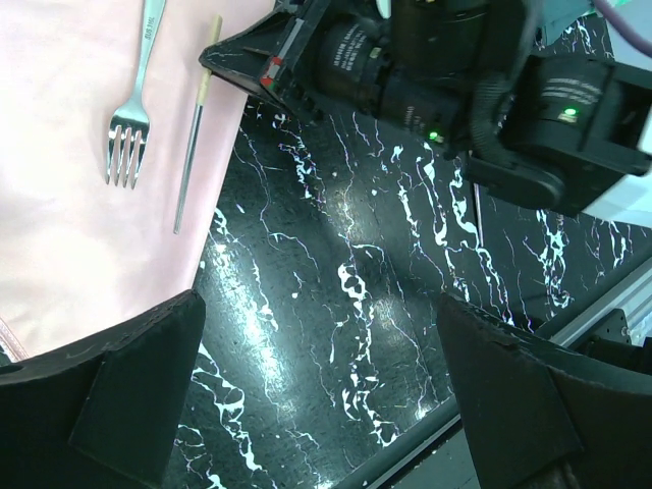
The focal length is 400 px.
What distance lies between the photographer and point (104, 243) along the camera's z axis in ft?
1.006

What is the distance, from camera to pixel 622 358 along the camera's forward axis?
0.511m

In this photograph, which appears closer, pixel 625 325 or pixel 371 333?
pixel 371 333

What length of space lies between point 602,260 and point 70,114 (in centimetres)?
69.6

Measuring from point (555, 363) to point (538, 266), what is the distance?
20.11 inches

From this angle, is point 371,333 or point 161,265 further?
point 371,333

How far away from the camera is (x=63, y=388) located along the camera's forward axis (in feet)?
0.219

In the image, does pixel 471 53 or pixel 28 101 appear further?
pixel 28 101

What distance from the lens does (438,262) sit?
457mm

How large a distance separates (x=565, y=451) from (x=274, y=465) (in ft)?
1.163

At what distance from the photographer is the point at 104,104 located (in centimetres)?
30.7

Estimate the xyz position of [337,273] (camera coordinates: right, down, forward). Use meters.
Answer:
(0.010, 0.025, 0.400)

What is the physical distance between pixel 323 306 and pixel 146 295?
161 millimetres

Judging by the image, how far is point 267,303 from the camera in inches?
14.48

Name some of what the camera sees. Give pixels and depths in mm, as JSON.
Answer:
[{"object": "marbled tabletop", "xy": [336, 245], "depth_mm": 399}]

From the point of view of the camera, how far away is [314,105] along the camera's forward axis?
0.295 meters

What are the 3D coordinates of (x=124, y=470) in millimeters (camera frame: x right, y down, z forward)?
(-46, 50, 88)

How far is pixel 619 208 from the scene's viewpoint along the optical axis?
217 millimetres
